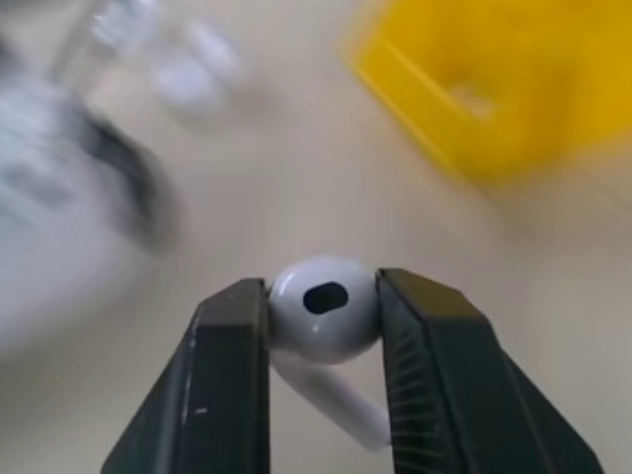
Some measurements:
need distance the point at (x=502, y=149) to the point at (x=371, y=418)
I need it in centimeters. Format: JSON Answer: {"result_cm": 23.4}
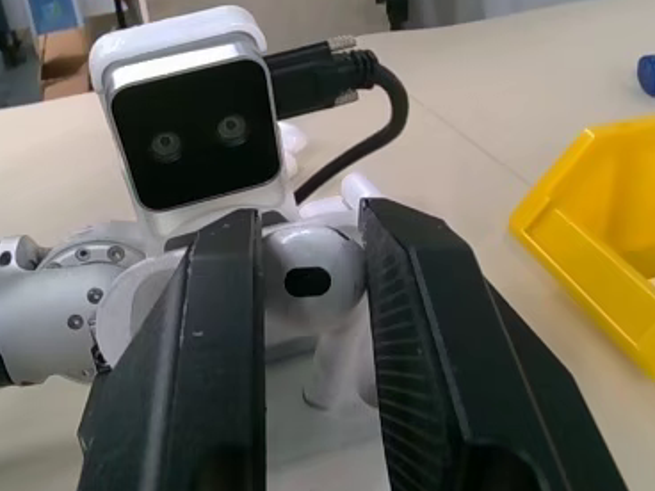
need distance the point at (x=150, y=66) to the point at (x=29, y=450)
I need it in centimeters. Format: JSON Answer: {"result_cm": 21.3}
